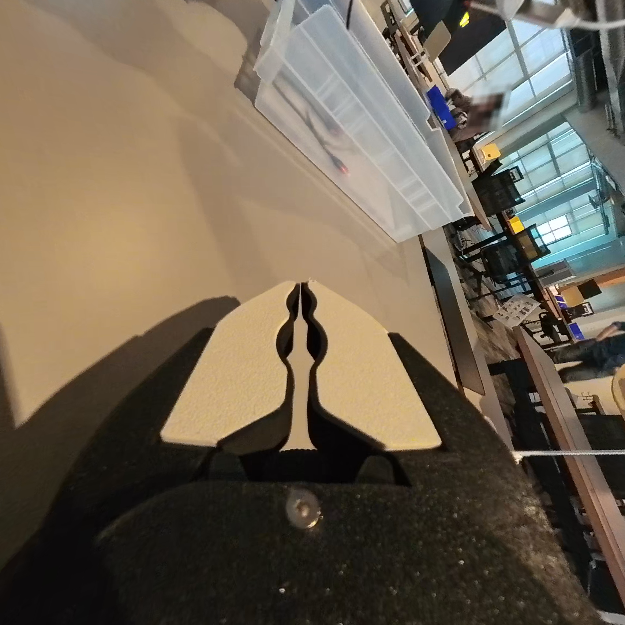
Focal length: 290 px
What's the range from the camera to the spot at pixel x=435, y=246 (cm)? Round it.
around 61 cm
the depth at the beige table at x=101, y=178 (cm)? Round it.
around 15 cm
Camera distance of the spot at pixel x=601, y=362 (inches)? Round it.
around 131 in
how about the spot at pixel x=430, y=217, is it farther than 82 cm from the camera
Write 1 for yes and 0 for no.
0
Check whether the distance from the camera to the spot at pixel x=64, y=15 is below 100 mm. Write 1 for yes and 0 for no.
0
